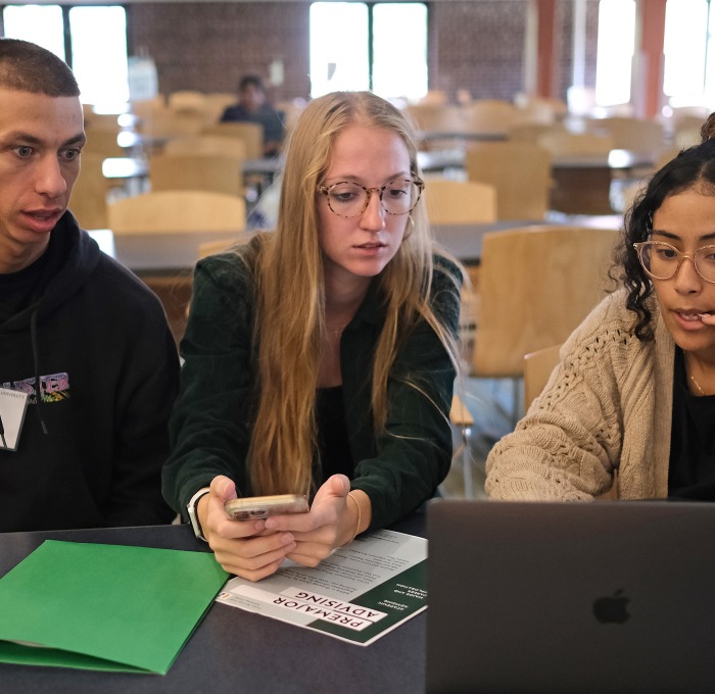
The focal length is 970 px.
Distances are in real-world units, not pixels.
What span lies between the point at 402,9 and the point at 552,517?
14671 millimetres

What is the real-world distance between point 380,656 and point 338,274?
86 cm

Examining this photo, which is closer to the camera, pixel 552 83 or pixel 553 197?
pixel 553 197

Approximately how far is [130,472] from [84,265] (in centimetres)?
38

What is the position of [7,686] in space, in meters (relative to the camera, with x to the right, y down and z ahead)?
(-0.34, 0.33, 0.95)

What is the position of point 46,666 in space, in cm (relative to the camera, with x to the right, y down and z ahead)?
(-31, 32, 99)

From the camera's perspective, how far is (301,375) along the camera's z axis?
5.39 feet

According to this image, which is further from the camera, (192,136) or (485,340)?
(192,136)

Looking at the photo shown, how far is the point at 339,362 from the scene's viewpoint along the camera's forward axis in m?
1.75

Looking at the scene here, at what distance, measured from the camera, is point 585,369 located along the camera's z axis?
151 centimetres

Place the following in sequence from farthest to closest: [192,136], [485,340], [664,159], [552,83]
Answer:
1. [552,83]
2. [192,136]
3. [664,159]
4. [485,340]

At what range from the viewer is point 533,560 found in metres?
0.80

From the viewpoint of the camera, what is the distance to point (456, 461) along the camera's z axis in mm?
3611

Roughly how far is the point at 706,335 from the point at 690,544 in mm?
605

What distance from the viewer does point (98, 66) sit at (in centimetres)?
1441

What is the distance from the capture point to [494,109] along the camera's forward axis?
1074 cm

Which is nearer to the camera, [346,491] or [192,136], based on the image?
[346,491]

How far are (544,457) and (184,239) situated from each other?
2.04m

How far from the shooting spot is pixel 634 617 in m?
0.80

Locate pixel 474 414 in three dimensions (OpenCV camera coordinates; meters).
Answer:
(0.49, 0.29, 4.11)

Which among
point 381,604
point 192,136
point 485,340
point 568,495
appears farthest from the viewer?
point 192,136

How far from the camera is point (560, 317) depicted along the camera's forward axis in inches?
116

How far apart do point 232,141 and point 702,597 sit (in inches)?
242
